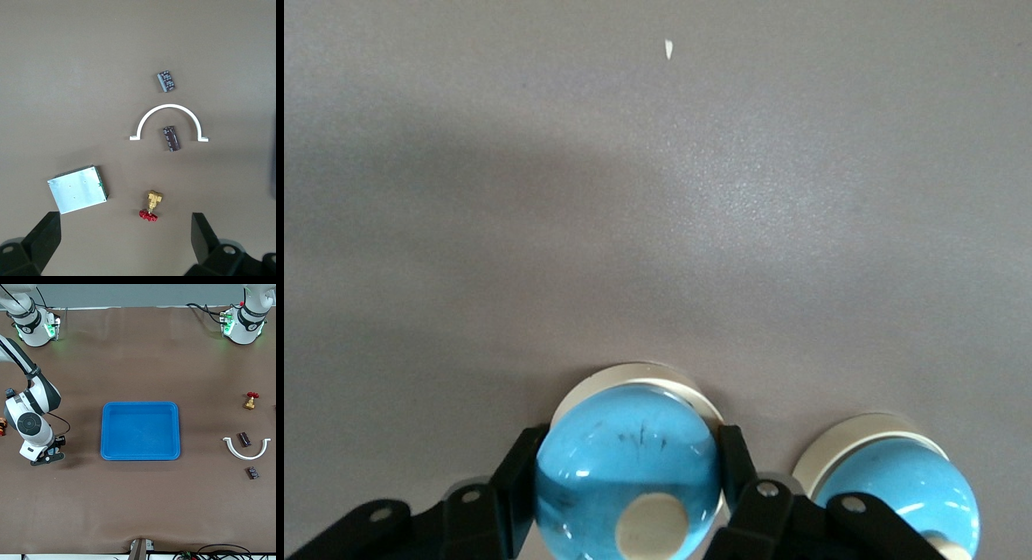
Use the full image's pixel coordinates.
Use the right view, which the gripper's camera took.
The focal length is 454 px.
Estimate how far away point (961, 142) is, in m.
0.156
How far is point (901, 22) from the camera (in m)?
0.145
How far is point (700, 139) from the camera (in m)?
0.143
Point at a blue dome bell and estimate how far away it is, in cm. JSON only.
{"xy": [629, 461], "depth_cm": 12.0}
